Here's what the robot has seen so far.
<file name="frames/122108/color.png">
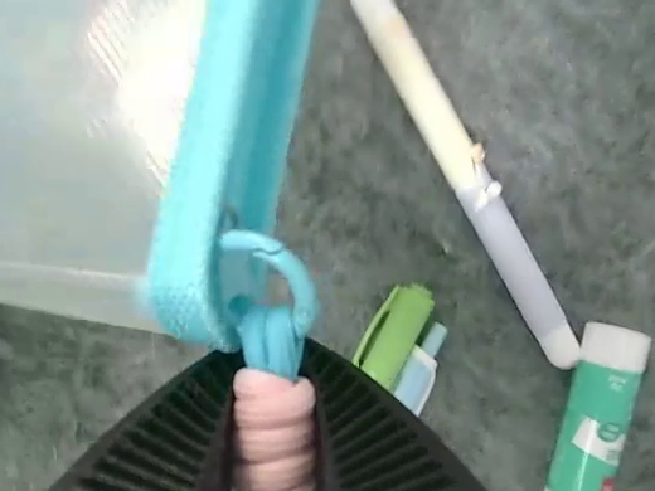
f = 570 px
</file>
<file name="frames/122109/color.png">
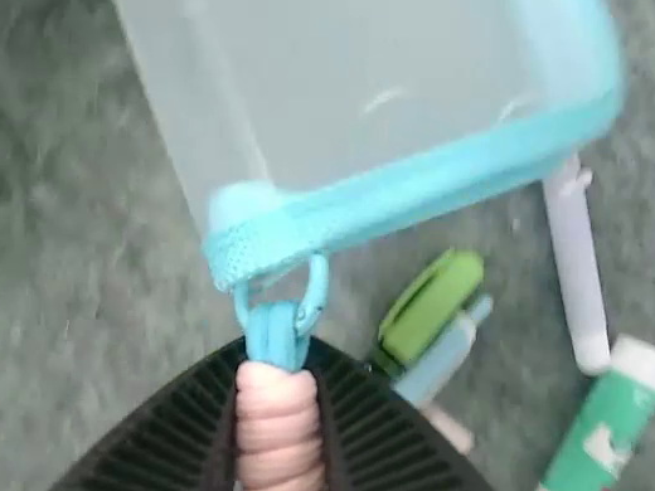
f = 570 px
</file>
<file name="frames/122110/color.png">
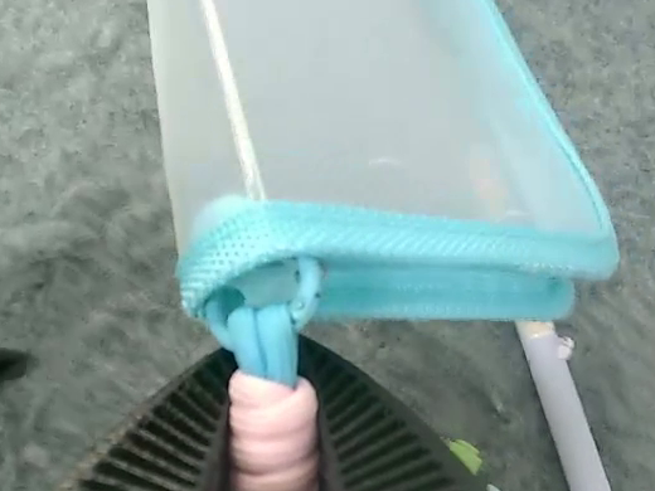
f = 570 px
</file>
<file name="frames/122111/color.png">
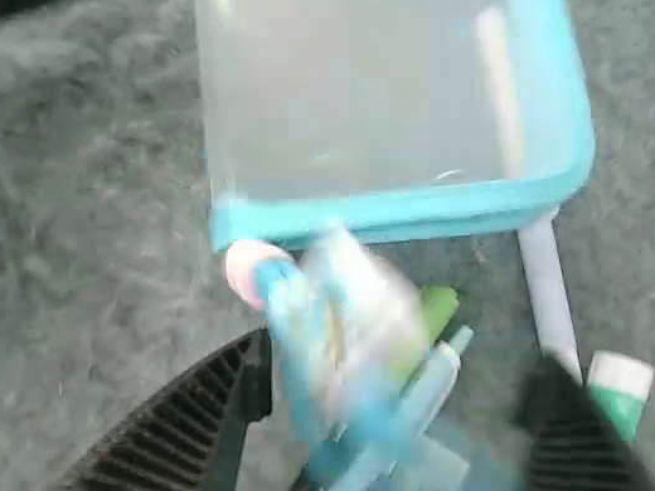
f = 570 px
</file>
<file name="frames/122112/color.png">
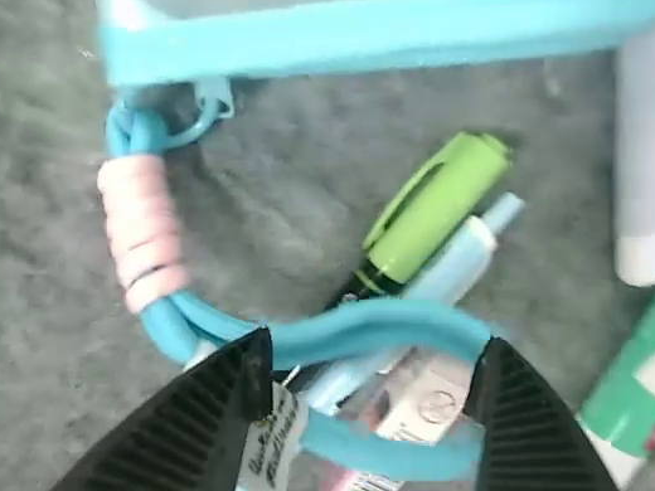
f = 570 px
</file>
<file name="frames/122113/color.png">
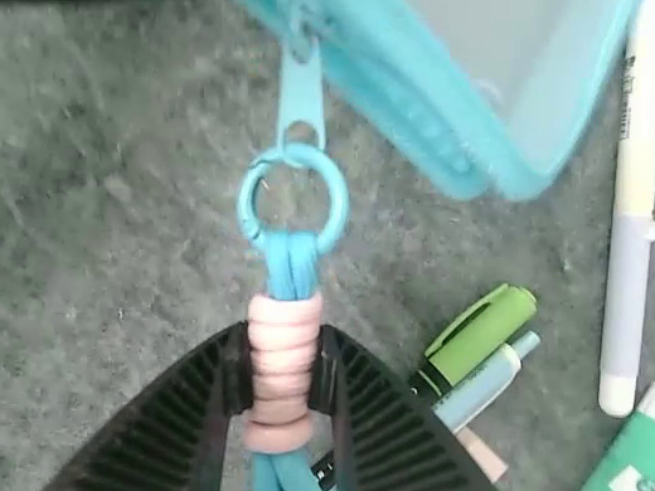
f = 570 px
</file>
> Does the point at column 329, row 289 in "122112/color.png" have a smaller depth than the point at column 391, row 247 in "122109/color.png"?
Yep
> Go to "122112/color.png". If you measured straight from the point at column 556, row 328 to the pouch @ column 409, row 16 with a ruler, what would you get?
9.9 cm
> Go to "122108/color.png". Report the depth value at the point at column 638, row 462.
20.4 cm
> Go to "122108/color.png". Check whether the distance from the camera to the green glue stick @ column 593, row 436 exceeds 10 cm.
Yep
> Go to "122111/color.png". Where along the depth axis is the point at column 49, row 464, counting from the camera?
18.1 cm
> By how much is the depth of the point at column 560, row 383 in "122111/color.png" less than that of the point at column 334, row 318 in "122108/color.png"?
8.5 cm
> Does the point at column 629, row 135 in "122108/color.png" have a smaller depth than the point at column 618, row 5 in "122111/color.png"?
Yep
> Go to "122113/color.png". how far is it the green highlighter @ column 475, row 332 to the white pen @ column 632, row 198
6.8 cm
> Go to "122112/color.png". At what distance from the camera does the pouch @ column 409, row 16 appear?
10.1 cm
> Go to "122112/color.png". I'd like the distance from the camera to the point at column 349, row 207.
14.6 cm
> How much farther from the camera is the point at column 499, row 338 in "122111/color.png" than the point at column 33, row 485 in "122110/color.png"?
3.5 cm
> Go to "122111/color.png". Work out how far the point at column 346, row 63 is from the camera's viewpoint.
21.0 cm
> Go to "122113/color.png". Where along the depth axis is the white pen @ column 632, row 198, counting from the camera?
18.9 cm
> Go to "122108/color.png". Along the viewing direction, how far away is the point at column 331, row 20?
18.8 cm
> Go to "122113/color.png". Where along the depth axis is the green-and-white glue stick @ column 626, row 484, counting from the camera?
19.0 cm
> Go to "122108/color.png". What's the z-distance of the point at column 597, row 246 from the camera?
19.9 cm
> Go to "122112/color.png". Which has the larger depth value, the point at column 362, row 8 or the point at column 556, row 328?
The point at column 556, row 328
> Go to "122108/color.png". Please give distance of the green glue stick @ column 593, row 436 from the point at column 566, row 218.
7.3 cm
